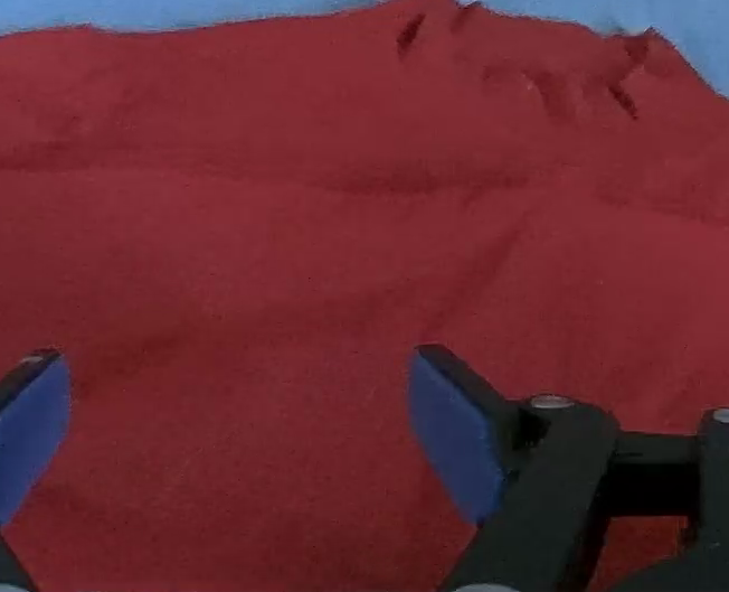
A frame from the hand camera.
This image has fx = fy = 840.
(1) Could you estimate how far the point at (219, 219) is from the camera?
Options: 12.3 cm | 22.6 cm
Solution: 22.6 cm
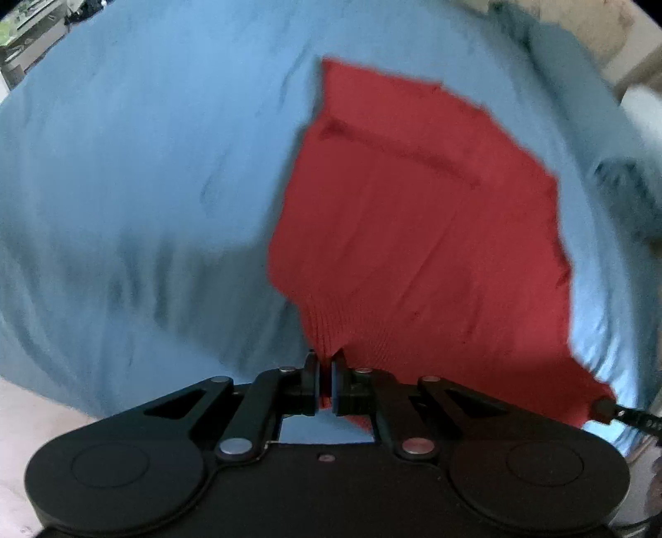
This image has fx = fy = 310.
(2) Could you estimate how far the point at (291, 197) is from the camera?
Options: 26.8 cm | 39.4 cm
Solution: 26.8 cm
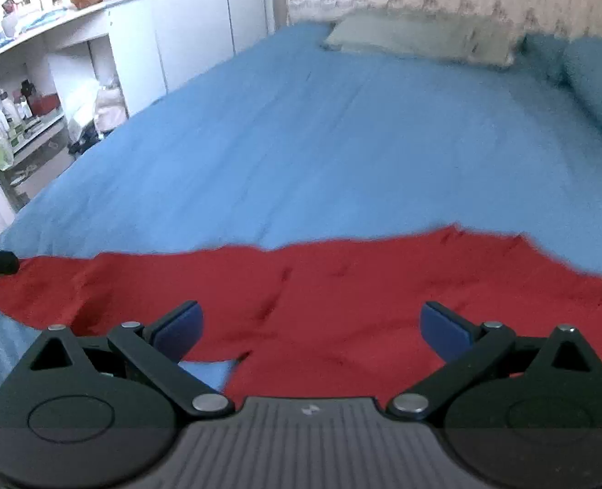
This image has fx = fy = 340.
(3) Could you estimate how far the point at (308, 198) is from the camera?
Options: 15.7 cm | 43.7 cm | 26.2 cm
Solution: 43.7 cm
